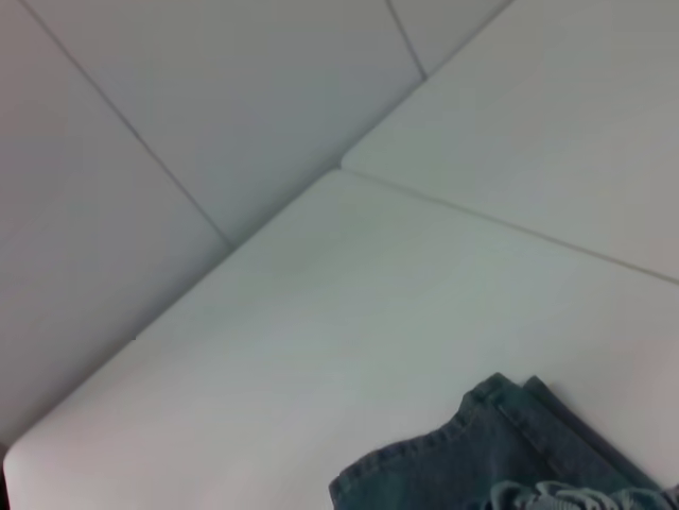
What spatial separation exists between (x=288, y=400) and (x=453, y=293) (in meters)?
0.193

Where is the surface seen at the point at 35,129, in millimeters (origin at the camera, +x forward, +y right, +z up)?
(738, -353, 145)

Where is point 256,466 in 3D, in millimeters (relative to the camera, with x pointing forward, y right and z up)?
(591, -83, -192)

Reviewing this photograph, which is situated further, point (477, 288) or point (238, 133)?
point (238, 133)

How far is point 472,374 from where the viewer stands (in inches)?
21.24

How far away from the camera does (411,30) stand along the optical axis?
0.948 meters

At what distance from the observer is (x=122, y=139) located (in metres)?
0.795

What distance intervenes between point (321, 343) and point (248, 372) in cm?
9.2

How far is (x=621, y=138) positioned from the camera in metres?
0.651

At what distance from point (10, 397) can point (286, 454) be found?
44.9 cm

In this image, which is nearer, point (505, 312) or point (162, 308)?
point (505, 312)

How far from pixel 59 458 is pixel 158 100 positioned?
1.450 ft

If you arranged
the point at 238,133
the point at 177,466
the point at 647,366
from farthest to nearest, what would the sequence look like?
1. the point at 238,133
2. the point at 177,466
3. the point at 647,366

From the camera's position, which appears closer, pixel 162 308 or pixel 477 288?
pixel 477 288

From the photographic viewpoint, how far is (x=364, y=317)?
66.6 centimetres

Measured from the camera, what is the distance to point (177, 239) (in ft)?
2.894

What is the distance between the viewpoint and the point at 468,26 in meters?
0.997

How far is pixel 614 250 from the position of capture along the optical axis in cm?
55.4

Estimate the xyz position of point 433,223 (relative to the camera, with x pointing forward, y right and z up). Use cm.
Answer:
(71.4, 9.7, 3.7)

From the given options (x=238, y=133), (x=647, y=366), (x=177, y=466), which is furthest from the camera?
(x=238, y=133)

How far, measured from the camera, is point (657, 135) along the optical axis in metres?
0.626

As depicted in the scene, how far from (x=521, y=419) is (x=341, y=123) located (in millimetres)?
595

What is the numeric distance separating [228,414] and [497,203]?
35.6 centimetres
